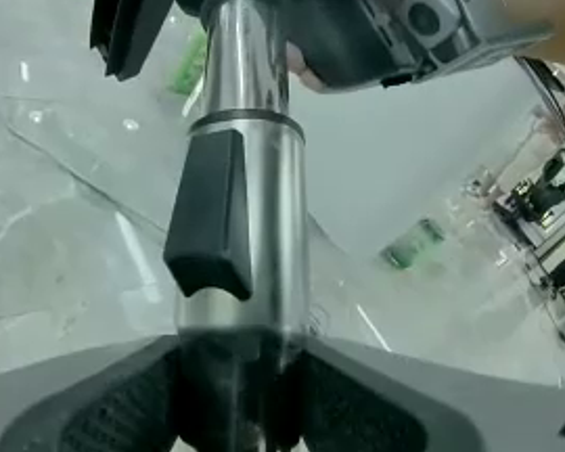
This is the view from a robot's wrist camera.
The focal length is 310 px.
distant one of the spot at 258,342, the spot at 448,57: the spot at 448,57
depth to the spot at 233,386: 10.2 cm
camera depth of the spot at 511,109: 56.2 cm
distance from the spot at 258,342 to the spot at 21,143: 49.4 cm
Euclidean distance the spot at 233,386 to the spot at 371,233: 69.7 cm
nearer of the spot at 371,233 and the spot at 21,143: the spot at 21,143
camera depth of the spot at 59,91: 48.9 cm
